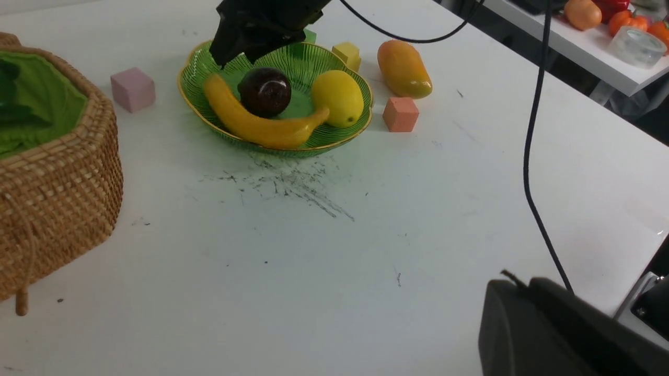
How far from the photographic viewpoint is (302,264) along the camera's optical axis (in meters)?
0.477

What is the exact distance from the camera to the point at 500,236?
558mm

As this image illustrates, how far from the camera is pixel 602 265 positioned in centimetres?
56.0

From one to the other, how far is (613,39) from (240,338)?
3.512 ft

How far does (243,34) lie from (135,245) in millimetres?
239

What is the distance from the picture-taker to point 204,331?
16.12 inches

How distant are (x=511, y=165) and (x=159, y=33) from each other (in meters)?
0.540

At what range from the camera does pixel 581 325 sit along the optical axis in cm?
9.2

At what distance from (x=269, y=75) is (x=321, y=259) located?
23.6 centimetres

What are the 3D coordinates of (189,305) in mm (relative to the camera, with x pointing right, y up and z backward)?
(-132, -99, -422)

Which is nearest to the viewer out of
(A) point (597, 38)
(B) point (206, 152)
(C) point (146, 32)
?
(B) point (206, 152)

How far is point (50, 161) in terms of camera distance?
1.136ft

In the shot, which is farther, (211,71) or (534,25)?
(534,25)

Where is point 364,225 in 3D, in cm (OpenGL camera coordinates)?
(3.0, -3.5, -52.6)

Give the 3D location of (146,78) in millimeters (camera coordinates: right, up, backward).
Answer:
(-227, 137, -562)

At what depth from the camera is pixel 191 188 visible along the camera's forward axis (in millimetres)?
510

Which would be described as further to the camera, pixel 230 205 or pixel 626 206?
pixel 626 206

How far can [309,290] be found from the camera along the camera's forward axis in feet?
1.511

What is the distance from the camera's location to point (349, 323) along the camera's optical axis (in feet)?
1.463

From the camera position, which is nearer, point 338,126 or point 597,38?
point 338,126

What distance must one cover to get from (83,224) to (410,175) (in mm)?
370

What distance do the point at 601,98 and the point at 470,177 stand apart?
2.050 feet

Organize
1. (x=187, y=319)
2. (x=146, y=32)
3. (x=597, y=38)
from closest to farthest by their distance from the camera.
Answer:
(x=187, y=319)
(x=146, y=32)
(x=597, y=38)
